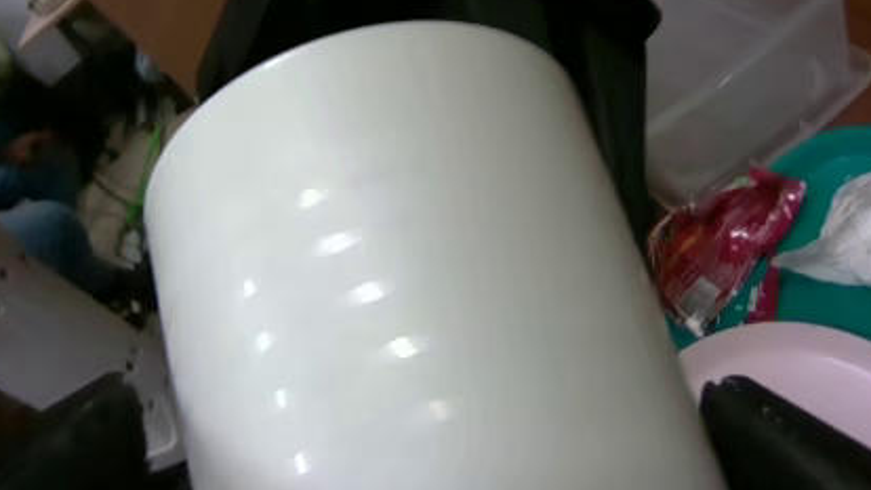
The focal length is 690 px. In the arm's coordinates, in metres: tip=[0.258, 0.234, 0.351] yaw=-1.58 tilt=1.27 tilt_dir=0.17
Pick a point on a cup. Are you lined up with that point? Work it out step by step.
Cup: pixel (411, 270)
Going straight down, the gripper lands at: (422, 412)
Offset right in the picture: about 0.016 m
Offset up in the picture: about -0.001 m
Picture right, in the arm's axes = (cos(yaw), sin(yaw)) = (cos(-1.58), sin(-1.58)) = (-0.009, -1.000)
Picture up, in the arm's axes = (-sin(yaw), cos(yaw)) = (1.000, -0.009)
Move = offset right * picture right + offset up * picture up = 0.016 * (-0.009, -1.000) + (-0.001) * (1.000, -0.009) = (-0.001, -0.016) m
Goal = tip + move = (0.258, 0.234) + (-0.001, -0.016) = (0.257, 0.218) m
Length of the move = sqrt((-0.001)^2 + (-0.016)^2) = 0.016 m
Lined up (within 0.02 m)? 0.016 < 0.02, so yes
